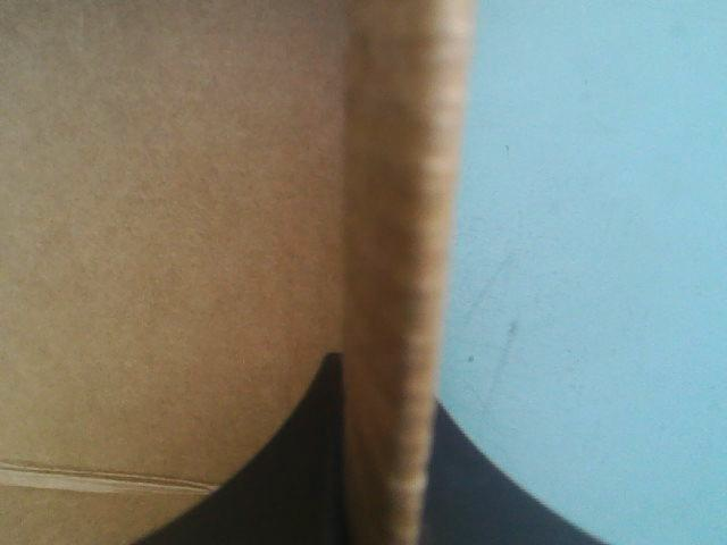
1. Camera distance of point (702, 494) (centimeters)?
36.1 centimeters
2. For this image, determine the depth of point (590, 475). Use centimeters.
37.0 centimeters
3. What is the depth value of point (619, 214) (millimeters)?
424 millimeters
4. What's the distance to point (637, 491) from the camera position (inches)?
14.3 inches
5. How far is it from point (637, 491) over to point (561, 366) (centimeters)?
8.8 centimeters
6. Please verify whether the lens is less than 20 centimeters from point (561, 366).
no
